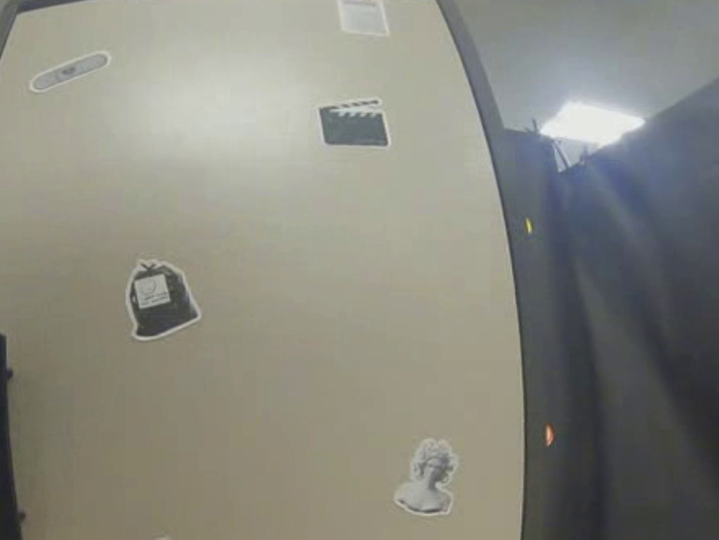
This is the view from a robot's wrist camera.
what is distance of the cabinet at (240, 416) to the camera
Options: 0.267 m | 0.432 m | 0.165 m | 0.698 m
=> 0.267 m
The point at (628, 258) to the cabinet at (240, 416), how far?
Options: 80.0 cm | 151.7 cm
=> 80.0 cm
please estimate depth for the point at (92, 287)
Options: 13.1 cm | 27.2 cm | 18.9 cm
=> 27.2 cm
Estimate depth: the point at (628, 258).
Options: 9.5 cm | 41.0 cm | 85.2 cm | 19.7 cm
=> 85.2 cm
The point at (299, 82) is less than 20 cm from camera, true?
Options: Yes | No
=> No
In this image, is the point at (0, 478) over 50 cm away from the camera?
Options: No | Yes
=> No
